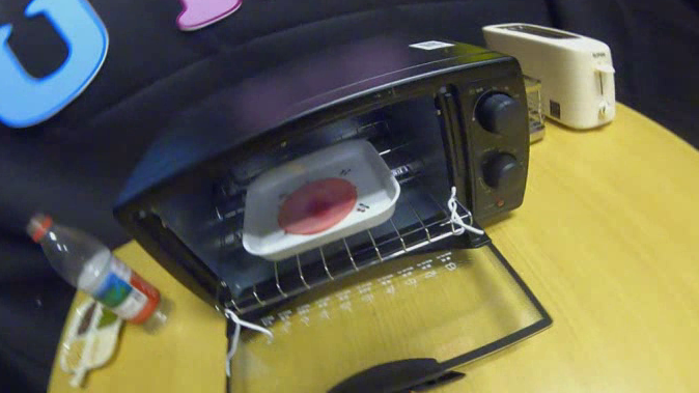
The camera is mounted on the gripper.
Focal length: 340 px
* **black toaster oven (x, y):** (296, 93)
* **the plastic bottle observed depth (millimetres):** 268
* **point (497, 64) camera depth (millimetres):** 206
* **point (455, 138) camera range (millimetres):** 245
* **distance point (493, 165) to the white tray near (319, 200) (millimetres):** 158
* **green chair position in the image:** can't see any green chair
